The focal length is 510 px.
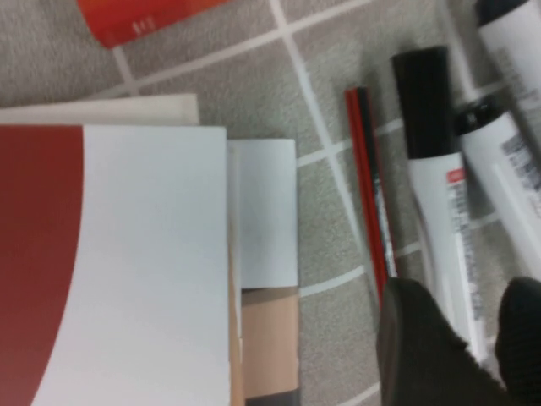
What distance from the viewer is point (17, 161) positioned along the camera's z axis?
5.30 inches

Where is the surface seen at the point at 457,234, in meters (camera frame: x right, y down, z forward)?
(0.057, 0.007, 0.152)

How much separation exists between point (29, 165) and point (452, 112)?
11.7 centimetres

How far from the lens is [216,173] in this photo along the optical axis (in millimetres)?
136

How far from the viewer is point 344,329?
162mm

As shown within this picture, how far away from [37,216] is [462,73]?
0.13 meters

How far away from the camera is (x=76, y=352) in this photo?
0.14 m

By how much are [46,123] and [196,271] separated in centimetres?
5.5

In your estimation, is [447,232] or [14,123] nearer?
[14,123]

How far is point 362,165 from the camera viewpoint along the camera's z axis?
154 mm

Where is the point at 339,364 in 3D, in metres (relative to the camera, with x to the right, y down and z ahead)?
(0.023, 0.049, 0.163)

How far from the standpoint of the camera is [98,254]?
138 millimetres

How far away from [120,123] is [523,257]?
4.79 inches

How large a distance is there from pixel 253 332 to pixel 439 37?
0.348 ft

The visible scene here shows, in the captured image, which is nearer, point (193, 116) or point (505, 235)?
point (193, 116)

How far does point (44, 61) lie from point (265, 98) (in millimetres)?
64

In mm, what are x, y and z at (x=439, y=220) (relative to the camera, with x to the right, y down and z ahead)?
(53, 3, 156)

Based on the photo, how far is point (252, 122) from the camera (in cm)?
15.3

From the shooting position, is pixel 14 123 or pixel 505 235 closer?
pixel 14 123

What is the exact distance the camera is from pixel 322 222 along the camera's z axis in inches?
6.22

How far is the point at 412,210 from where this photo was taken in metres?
0.16
